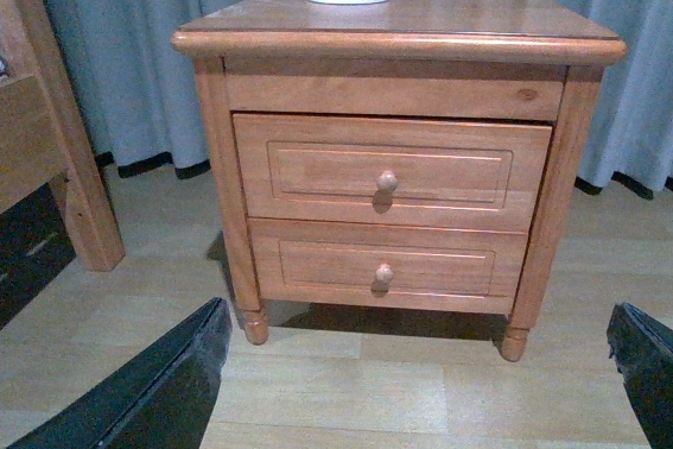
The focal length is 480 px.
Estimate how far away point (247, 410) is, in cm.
66.3
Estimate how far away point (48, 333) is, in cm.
78.9
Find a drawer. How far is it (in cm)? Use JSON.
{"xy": [310, 168], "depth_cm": 55.6}
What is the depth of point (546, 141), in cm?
51.5
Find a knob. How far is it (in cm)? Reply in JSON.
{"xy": [383, 274], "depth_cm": 61.7}
